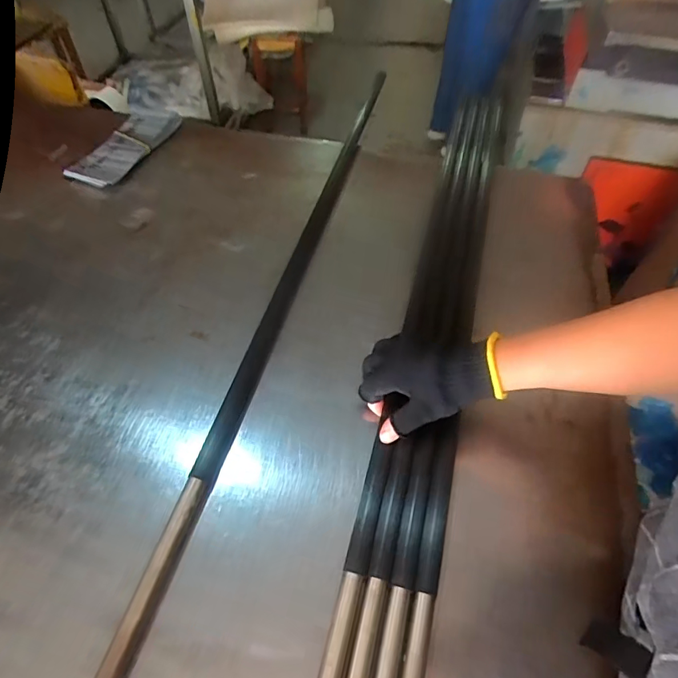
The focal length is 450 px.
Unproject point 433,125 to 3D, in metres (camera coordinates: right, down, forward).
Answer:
(0.391, -0.885, 1.867)

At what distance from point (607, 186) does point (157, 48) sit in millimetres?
2076

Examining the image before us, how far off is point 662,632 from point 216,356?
1.465 feet

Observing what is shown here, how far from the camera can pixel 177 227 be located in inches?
26.38

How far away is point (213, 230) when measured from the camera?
25.64 inches

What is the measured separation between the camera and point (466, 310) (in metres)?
0.88

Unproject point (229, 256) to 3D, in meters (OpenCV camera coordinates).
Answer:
(-0.154, -0.115, 0.630)

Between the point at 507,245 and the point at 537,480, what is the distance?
354 mm

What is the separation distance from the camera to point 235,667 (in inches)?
14.35

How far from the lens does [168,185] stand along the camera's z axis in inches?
28.22

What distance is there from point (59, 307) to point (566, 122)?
49.95 inches

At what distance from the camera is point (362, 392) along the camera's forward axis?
1.583 feet

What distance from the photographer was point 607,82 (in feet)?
3.42

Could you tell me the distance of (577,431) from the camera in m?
0.49

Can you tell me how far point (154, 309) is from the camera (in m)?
0.57

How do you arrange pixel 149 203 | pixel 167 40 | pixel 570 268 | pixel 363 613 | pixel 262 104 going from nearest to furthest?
pixel 363 613 → pixel 570 268 → pixel 149 203 → pixel 262 104 → pixel 167 40

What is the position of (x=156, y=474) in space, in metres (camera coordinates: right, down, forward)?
(-0.183, 0.135, 0.451)

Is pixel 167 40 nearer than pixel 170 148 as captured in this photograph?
No

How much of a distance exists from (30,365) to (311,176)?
477 mm

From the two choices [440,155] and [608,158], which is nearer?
[608,158]

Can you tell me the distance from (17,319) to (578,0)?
4.451 feet

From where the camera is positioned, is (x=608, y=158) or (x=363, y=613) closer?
(x=363, y=613)

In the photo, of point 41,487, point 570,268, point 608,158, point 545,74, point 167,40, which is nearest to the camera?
point 41,487
